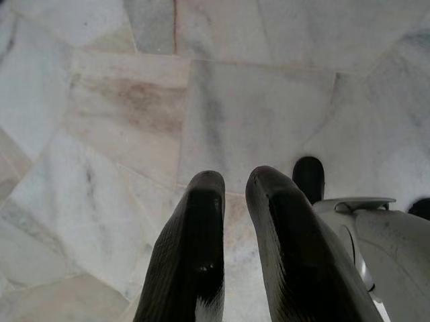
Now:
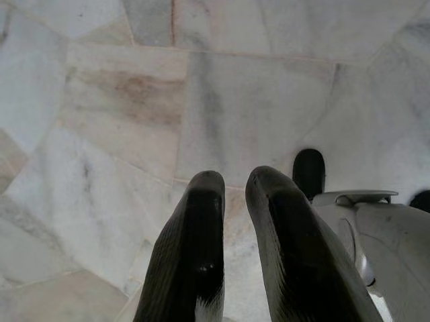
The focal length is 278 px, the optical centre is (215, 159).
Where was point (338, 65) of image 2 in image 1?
[338, 74]
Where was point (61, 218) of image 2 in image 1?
[64, 222]
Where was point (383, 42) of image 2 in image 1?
[382, 52]
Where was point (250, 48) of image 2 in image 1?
[251, 57]
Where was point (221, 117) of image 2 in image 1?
[222, 125]
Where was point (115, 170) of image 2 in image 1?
[117, 176]
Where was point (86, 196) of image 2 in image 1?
[89, 201]
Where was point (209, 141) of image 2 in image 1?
[210, 148]
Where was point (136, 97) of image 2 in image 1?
[138, 104]
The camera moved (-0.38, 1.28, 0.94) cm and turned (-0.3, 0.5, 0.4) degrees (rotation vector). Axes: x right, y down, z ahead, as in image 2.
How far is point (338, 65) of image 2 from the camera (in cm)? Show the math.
In image 1: (338, 74)
Lens distortion: small
With the camera's turn undone = (338, 74) rotated by (0.3, -0.5, -0.4) degrees = (335, 72)
Disparity in y = 72 - 65 = 7 px, too small to triangulate
Estimated depth: about 63.5 cm
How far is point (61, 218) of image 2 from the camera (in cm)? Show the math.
In image 1: (64, 222)
Lens distortion: small
With the camera's turn undone = (64, 222) rotated by (0.3, -0.5, -0.4) degrees = (61, 222)
Disparity in y = 222 - 218 = 4 px, too small to triangulate
Estimated depth: about 78.0 cm
